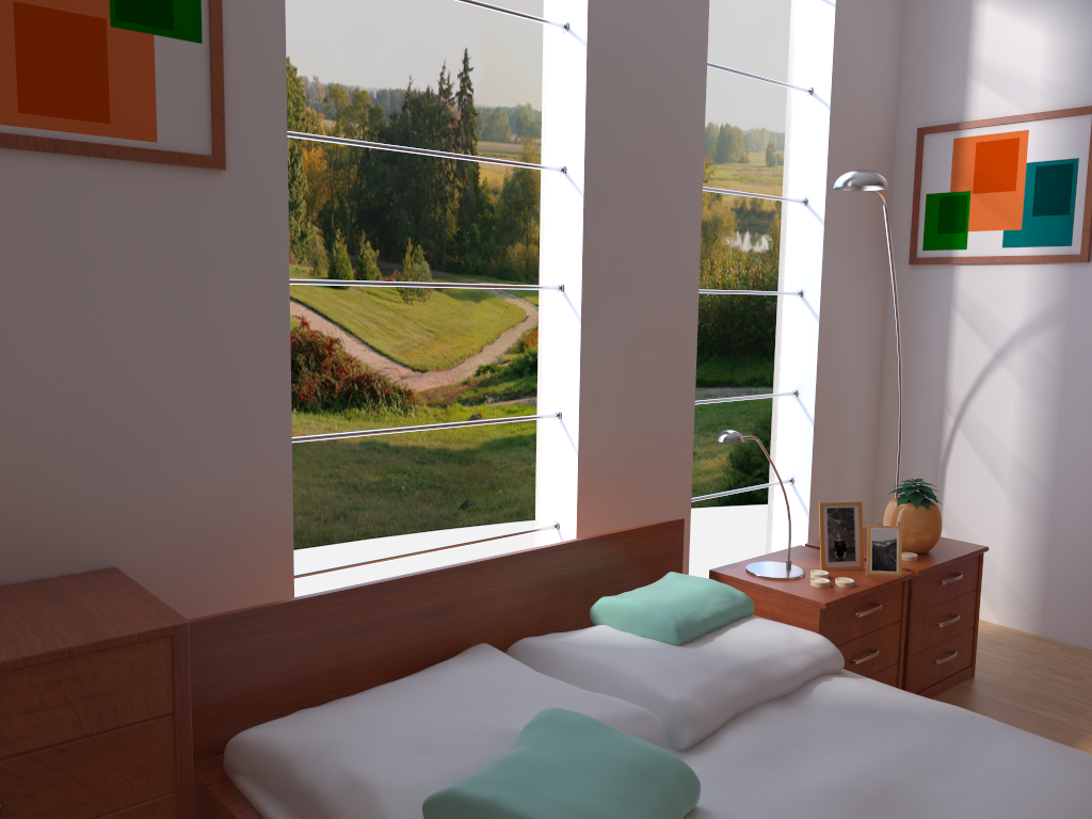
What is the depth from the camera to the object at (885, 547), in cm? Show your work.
Opposite edges: (883, 525), (883, 573)
True span parallel to the image plane ≈ 13.4 cm
Span in pixels = 573 - 525 = 48 px
Focal length ≈ 950 px
Depth = focal length · true span / span in pixels = 950 · 13.4 / 48 = 265.2 cm
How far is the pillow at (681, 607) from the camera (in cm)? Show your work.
Opposite edges: (590, 614), (753, 604)
True span parallel to the image plane ≈ 40.6 cm
Span in pixels = √((753 - 590)² + (614 - 604)²) = 163 px
Depth = focal length · true span / span in pixels = 950 · 40.6 / 163 = 236.6 cm
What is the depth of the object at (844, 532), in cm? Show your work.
Opposite edges: (840, 502), (842, 568)
True span parallel to the image plane ≈ 18.9 cm
Span in pixels = √((842 - 840)² + (568 - 502)²) = 66 px
Depth = focal length · true span / span in pixels = 950 · 18.9 / 66 = 272.0 cm
